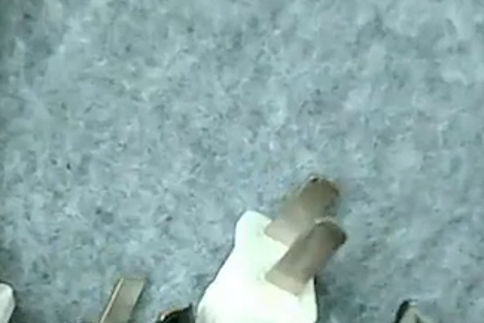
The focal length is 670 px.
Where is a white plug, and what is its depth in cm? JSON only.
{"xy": [255, 296], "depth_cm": 11.7}
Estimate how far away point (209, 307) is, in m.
0.124
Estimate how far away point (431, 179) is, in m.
0.121
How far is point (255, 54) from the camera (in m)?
0.111
